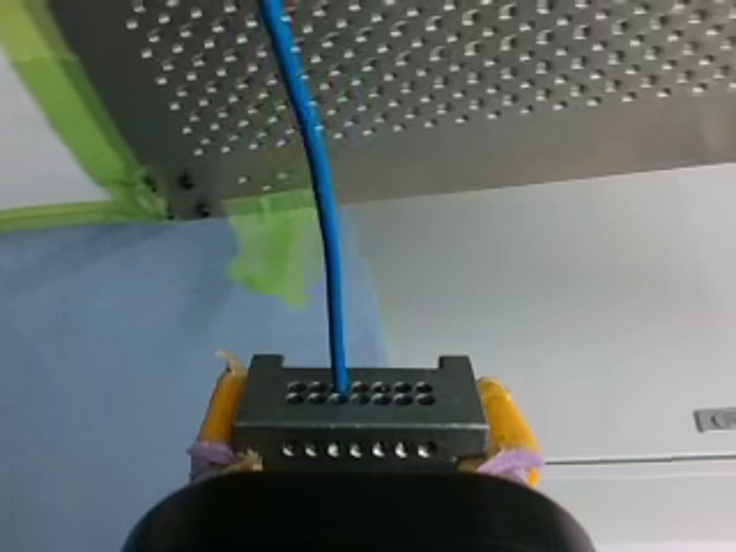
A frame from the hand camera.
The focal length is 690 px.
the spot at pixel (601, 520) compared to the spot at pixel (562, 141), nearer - The spot at pixel (562, 141).
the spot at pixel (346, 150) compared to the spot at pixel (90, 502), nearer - The spot at pixel (346, 150).
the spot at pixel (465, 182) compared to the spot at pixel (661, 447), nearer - The spot at pixel (465, 182).
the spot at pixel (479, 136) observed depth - 461 mm.
